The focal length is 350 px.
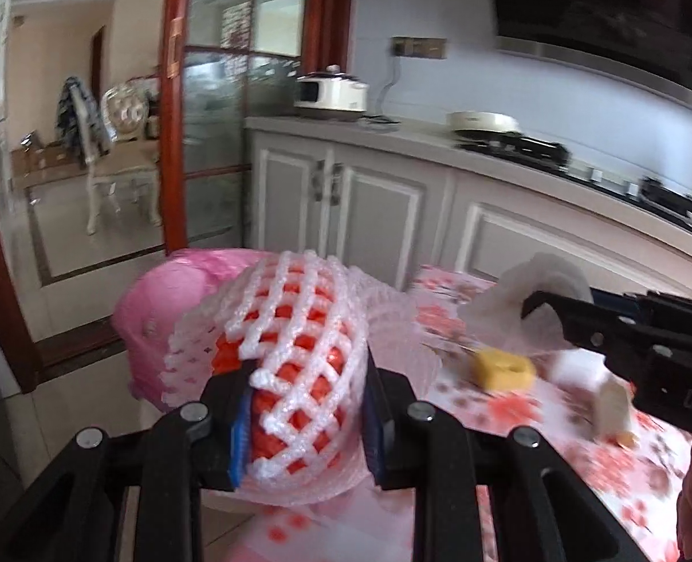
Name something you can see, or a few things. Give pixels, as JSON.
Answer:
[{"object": "foam net", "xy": [305, 341]}]

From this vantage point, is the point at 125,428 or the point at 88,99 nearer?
the point at 125,428

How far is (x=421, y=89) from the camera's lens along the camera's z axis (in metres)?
1.278

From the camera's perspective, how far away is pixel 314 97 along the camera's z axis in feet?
3.807

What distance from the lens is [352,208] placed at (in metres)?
1.008

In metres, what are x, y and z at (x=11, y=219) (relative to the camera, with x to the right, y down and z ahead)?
(-2.704, -0.460, 1.870)

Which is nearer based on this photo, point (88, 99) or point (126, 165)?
point (88, 99)

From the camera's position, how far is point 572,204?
0.620m

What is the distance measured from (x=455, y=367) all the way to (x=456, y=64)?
1.233 m

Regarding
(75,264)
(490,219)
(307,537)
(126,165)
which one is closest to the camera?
(307,537)

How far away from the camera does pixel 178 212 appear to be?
118.6cm

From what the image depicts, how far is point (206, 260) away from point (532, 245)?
666mm

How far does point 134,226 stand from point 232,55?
1.568m

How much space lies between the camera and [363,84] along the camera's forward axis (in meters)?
1.212

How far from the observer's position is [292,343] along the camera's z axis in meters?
0.094

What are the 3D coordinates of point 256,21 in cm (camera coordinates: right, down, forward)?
(-33.9, -105.9, 112.7)

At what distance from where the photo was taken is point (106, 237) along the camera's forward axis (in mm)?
1946

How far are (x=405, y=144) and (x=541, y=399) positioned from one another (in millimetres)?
658
